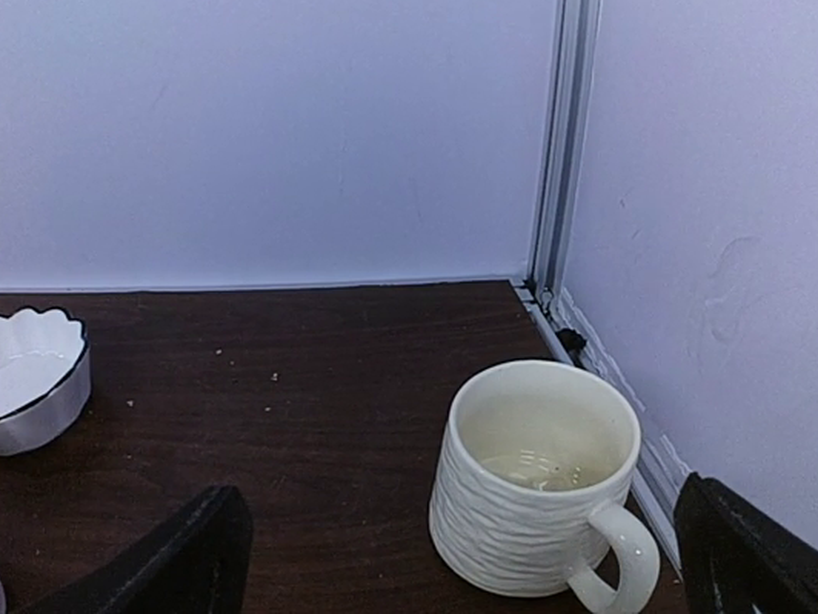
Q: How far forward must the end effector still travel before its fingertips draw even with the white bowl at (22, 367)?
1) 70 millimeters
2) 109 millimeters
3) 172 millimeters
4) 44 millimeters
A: 3
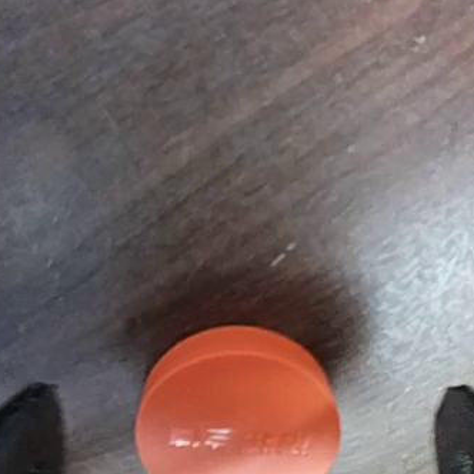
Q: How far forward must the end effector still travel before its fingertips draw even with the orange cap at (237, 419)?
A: 6 millimeters
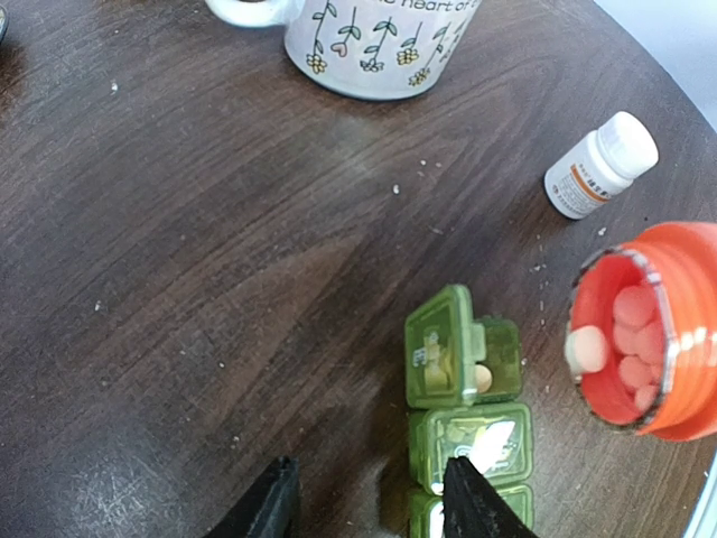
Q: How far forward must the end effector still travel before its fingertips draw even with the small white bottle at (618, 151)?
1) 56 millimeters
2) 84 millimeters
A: 2
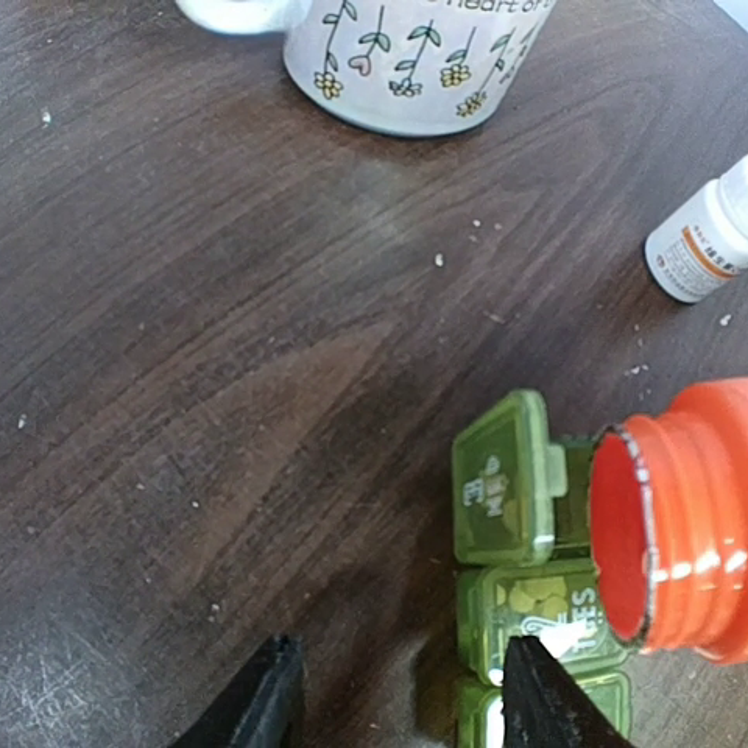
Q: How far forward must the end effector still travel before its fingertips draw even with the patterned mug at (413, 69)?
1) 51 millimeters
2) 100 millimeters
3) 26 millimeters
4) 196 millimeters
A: 2
